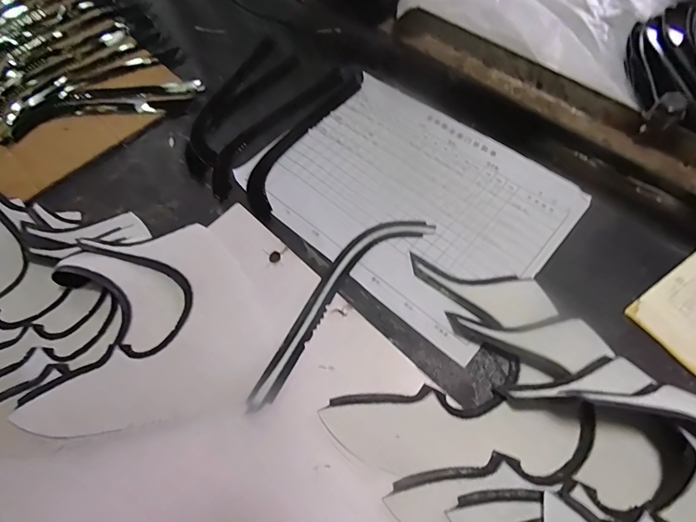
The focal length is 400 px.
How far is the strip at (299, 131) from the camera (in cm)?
42.9
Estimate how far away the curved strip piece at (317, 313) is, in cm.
34.1
